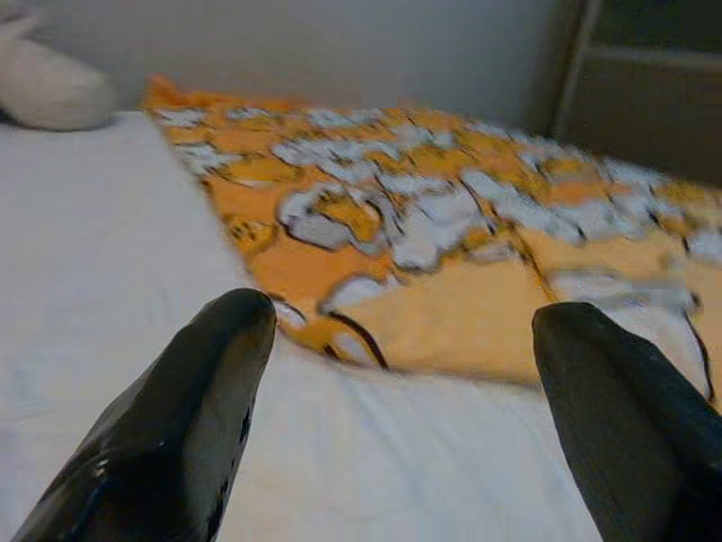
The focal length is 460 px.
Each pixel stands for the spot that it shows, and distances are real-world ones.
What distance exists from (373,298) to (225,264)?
0.169 m

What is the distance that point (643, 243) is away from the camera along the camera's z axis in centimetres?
56.8

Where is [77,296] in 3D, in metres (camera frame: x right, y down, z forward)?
(-0.258, 0.020, 0.407)

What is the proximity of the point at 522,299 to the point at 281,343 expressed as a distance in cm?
21.5

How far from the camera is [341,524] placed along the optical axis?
249 mm

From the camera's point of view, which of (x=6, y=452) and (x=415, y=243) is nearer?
(x=6, y=452)

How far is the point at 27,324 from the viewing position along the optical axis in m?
0.367

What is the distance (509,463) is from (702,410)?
25.2 cm

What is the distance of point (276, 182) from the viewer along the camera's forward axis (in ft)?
2.178

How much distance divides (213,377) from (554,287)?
0.390 m

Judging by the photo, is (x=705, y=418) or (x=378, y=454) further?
(x=378, y=454)

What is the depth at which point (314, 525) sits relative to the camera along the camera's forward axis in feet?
0.812

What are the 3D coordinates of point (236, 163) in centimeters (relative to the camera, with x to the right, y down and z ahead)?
(-20.6, -17.6, 72.9)

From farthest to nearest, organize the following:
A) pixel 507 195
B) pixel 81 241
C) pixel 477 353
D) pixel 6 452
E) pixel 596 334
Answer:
pixel 507 195 > pixel 81 241 > pixel 477 353 > pixel 6 452 > pixel 596 334

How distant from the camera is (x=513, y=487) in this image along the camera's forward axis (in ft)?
0.903

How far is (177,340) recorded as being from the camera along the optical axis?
0.077 m

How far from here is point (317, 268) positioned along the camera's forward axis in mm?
457

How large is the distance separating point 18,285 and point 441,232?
17.27 inches

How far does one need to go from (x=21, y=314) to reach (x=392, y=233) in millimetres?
370

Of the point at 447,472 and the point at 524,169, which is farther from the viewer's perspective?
the point at 524,169

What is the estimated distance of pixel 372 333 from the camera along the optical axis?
36.3 cm

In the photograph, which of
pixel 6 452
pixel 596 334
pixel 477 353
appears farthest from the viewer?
pixel 477 353

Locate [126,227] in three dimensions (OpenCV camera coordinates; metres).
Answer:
(-0.277, -0.053, 0.529)
